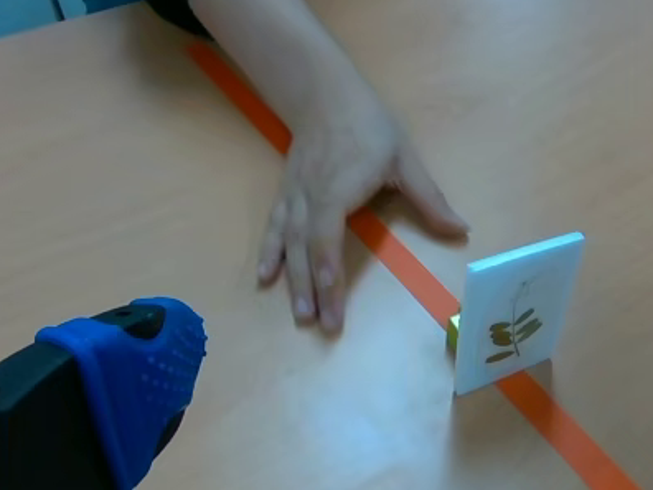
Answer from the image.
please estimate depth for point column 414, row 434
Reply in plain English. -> Looking through the camera, point column 414, row 434 is about 31.5 cm away.
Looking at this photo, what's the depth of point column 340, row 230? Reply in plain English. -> Point column 340, row 230 is at a depth of 38.5 cm.
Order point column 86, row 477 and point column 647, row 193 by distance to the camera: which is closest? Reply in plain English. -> Of point column 86, row 477 and point column 647, row 193, the shallower in depth is point column 86, row 477.
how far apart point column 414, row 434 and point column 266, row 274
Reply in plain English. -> The direct distance between point column 414, row 434 and point column 266, row 274 works out to 13.1 cm.
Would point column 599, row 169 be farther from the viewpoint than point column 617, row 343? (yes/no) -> Yes.
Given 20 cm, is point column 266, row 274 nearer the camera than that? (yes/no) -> No.
